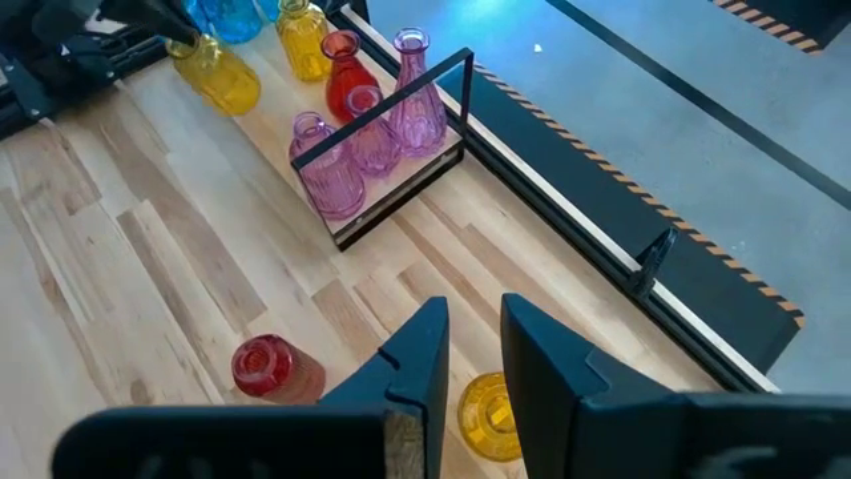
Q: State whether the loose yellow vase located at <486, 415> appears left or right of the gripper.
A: That's right.
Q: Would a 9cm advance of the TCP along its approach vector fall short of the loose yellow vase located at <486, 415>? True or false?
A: true
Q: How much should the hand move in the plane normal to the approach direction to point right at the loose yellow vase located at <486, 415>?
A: It's 3.2cm to the right and 21.5cm down in the gripper's frame.
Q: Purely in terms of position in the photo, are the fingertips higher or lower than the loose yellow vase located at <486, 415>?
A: The fingertips are higher in the photo.
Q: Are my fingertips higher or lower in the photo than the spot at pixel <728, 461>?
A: The fingertips are higher in the photo.
